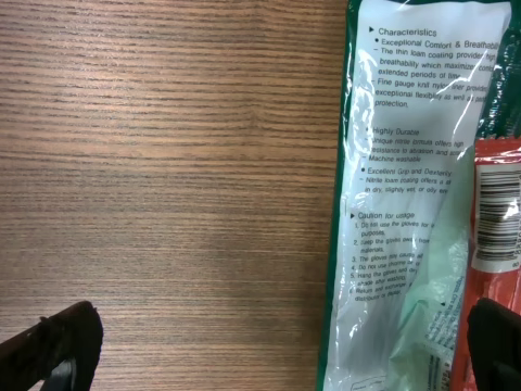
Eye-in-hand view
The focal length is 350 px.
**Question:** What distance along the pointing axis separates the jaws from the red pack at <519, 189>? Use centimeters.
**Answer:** 1.9 cm from the fingertips.

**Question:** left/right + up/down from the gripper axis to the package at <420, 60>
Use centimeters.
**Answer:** It's 4.8 cm to the right and 6.1 cm up in the gripper's frame.

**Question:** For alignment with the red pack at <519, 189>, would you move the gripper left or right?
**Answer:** The red pack at <519, 189>? right.

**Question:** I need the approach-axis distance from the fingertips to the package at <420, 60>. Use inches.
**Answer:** The package at <420, 60> is 2.5 in ahead.

